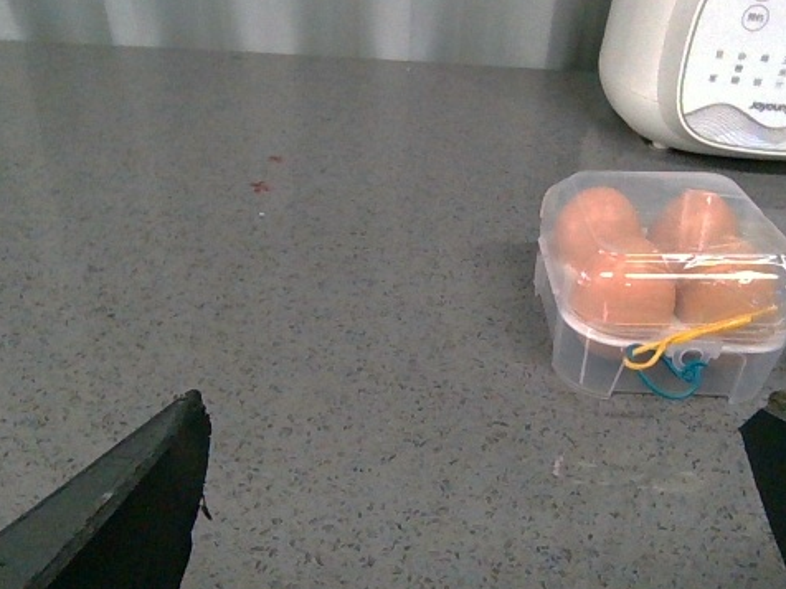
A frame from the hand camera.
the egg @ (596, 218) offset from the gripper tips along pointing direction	18.9 cm
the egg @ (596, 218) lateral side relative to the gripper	right
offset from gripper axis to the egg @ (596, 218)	7.1 cm right, 5.4 cm down
